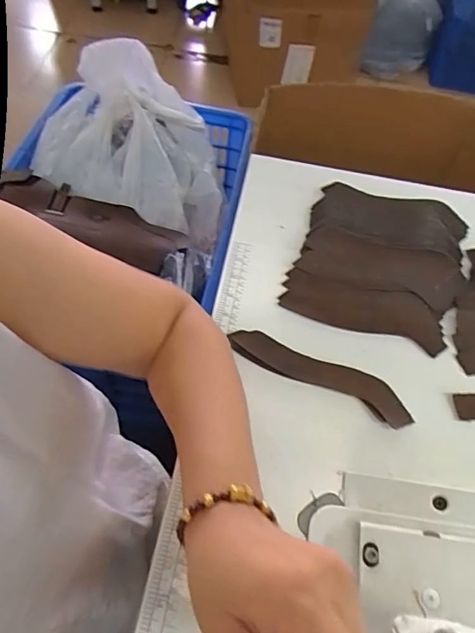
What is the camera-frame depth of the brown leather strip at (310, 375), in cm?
47.1
